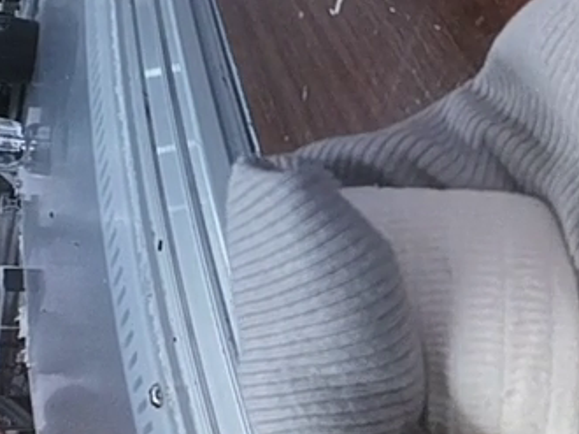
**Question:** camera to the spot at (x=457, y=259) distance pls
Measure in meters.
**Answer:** ~0.080 m.

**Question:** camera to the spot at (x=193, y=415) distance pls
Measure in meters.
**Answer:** ~0.214 m.

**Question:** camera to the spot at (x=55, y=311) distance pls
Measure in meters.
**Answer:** ~0.473 m.

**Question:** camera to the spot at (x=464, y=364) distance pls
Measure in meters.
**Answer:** ~0.076 m.

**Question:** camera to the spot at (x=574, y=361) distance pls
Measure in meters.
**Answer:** ~0.074 m.

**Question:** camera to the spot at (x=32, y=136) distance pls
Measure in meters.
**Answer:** ~0.658 m.

